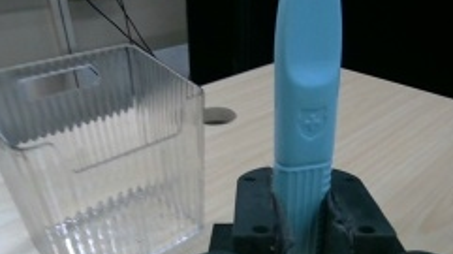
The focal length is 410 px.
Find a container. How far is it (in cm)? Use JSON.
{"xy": [89, 115], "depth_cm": 28.7}
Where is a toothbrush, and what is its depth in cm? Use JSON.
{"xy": [309, 10], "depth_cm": 6.3}
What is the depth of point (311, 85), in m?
0.068
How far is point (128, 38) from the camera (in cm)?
164.5
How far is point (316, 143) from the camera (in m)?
0.074
